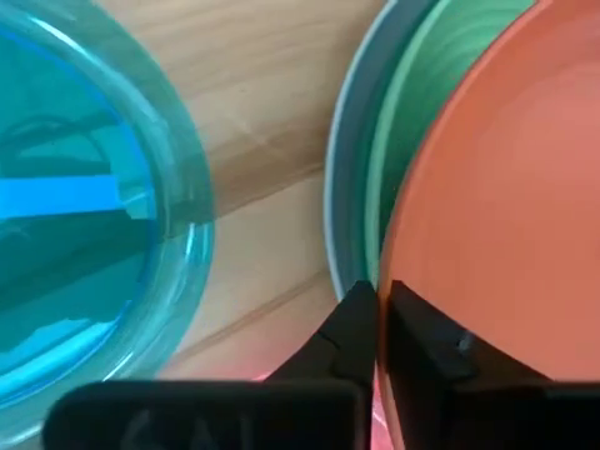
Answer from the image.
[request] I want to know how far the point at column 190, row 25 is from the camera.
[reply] 15.5 cm
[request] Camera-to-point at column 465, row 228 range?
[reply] 11.8 cm
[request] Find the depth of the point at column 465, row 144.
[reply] 11.2 cm
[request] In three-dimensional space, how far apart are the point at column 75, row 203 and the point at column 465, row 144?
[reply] 12.4 cm
